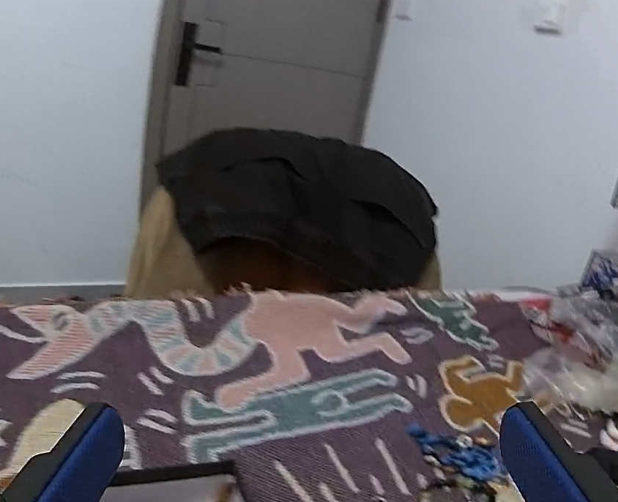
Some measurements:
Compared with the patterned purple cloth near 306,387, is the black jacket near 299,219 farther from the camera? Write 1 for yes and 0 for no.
1
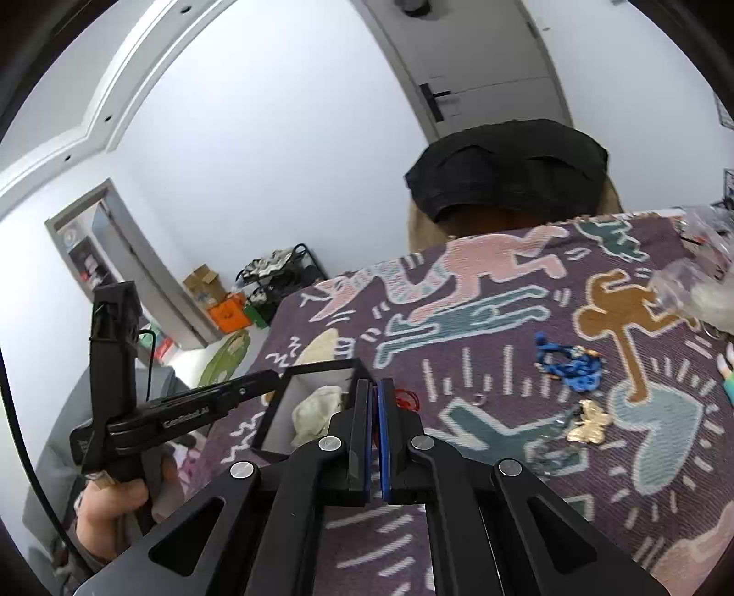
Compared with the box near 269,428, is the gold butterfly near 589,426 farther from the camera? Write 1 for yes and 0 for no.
0
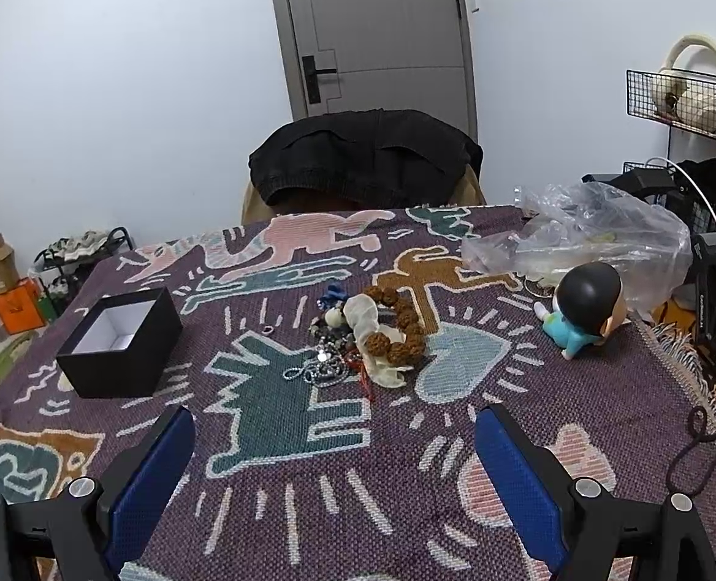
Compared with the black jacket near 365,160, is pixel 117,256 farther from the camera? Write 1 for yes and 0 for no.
0
